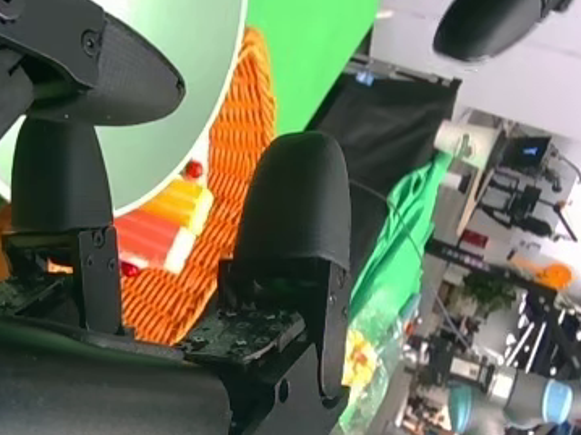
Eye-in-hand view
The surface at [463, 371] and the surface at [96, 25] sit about 1248 mm from each other.
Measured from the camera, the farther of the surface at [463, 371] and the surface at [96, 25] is the surface at [463, 371].
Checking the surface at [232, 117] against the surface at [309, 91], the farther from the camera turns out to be the surface at [309, 91].
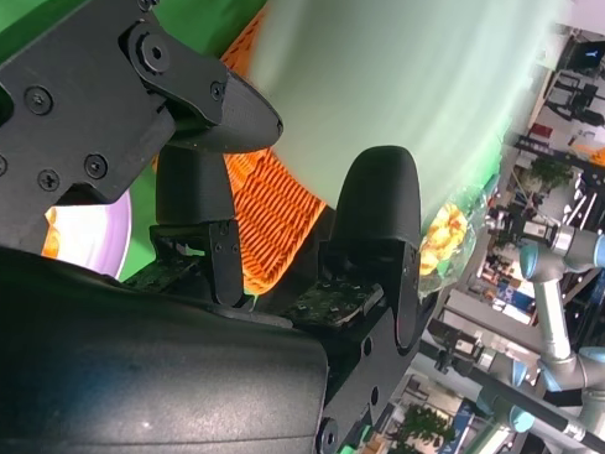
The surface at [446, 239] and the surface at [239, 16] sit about 759 mm from each other.
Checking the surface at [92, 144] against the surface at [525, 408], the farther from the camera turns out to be the surface at [525, 408].
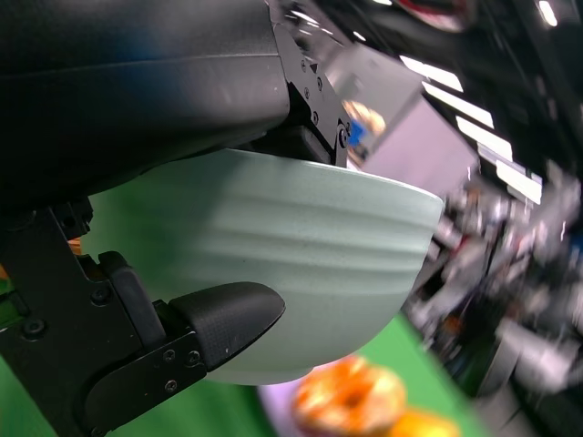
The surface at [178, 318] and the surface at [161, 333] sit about 7 mm from each other.
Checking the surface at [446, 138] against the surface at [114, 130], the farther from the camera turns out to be the surface at [446, 138].
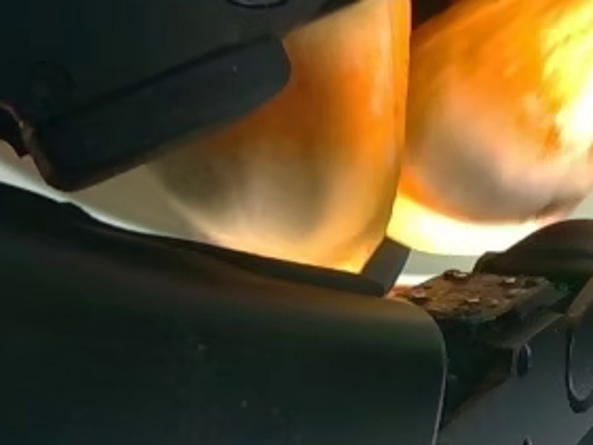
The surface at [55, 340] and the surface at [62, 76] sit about 25 mm from each other.
